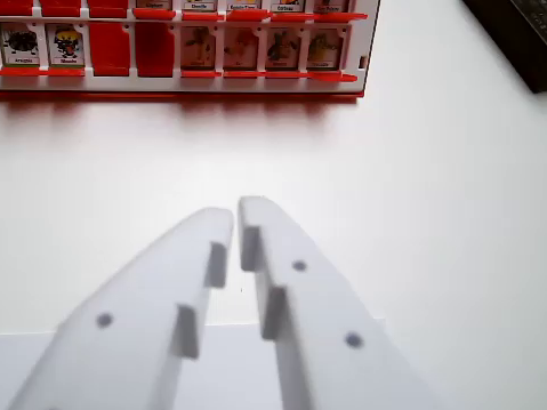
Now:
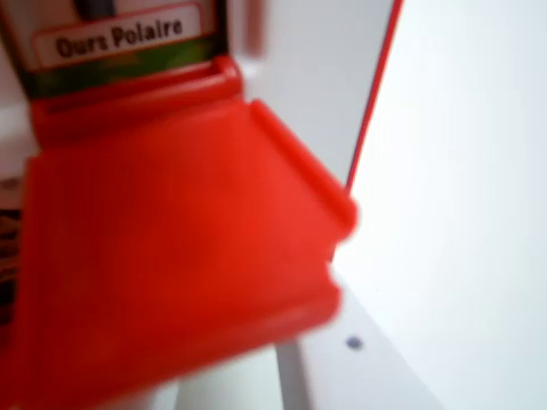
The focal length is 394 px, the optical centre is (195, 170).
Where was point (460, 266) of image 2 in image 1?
[409, 114]
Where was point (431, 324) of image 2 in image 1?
[397, 126]
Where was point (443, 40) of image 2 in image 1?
[410, 55]
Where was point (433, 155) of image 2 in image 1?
[403, 84]
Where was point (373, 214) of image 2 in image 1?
[380, 94]
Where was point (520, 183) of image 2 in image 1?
[434, 97]
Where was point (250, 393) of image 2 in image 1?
[334, 127]
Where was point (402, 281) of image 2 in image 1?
[388, 113]
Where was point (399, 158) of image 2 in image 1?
[390, 82]
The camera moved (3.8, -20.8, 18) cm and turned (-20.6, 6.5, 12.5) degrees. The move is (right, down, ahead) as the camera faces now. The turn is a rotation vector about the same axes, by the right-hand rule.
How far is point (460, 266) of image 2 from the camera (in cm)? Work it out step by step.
In image 1: (409, 114)
Lens distortion: small
With the camera's turn undone = (409, 114) rotated by (20.6, -6.5, -12.5) degrees = (346, -84)
Disparity in y = -84 - 266 = -350 px
Pixels from centre = -84 - 170 = -254 px
Depth = (focal length · move down - pixels from centre · move ahead) / disparity = (394 · (-20.8) - (-254) · 18) / (-350) = (-8195.2 - (-4572)) / (-350) = -3623.2 / (-350) = 10.4 cm
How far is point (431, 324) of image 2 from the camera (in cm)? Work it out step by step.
In image 1: (397, 126)
Lens distortion: small
With the camera's turn undone = (397, 126) rotated by (20.6, -6.5, -12.5) degrees = (334, -67)
Disparity in y = -67 - 324 = -391 px
Pixels from centre = -67 - 170 = -237 px
Depth = (focal length · move down - pixels from centre · move ahead) / disparity = (394 · (-20.8) - (-237) · 18) / (-391) = (-8195.2 - (-4266)) / (-391) = -3929.2 / (-391) = 10.0 cm
